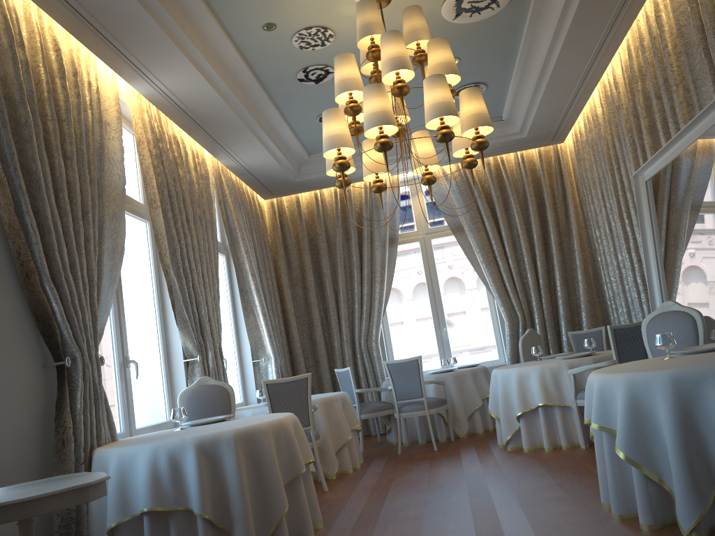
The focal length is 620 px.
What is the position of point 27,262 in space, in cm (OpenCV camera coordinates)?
(-217, -3, 408)

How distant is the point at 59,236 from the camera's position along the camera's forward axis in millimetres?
4352

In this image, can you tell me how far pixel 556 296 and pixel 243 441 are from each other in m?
6.94

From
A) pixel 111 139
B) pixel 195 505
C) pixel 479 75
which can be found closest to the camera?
pixel 195 505

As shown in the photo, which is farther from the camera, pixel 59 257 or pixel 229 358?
pixel 229 358

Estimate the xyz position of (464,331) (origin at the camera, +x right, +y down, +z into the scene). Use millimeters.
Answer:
(2842, 1694, 16420)

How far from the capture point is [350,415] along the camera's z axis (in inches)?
272

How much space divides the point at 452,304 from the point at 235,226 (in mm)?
9153

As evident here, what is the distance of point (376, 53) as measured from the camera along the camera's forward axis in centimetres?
499

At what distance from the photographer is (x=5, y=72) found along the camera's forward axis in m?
4.24

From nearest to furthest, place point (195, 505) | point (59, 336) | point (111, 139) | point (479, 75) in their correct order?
point (195, 505) → point (59, 336) → point (111, 139) → point (479, 75)

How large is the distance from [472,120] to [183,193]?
3.56 m

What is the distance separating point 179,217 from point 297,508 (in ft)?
11.7

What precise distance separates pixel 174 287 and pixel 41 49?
2.49 metres

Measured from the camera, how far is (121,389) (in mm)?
5520

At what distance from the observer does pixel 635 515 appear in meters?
3.59

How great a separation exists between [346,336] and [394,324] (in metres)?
7.02

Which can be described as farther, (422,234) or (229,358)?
(422,234)

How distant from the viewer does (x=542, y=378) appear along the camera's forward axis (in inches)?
242

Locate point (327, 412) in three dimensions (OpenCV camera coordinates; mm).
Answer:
(-325, 1542, 6620)

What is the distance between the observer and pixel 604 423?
12.0 ft

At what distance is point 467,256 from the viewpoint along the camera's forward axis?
9959mm

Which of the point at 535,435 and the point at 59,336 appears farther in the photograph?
the point at 535,435
